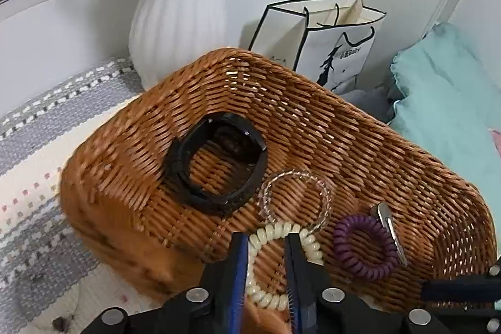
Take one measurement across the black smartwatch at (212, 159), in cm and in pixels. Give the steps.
Real size ≈ 6.4 cm
Edges: (190, 130), (246, 202)
Size in pixels = √((246 − 190)² + (202 − 130)²) = 91 px
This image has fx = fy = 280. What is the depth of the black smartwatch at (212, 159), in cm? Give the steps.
Distance from the camera = focal length × real size / size in pixels = 280 × 6.4 / 91 = 19.7 cm
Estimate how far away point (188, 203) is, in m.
0.18
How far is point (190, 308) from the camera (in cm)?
7.3
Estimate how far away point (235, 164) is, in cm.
21.5
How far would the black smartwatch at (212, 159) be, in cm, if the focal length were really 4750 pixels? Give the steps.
Distance from the camera = focal length × real size / size in pixels = 4750 × 6.4 / 91 = 334.1 cm
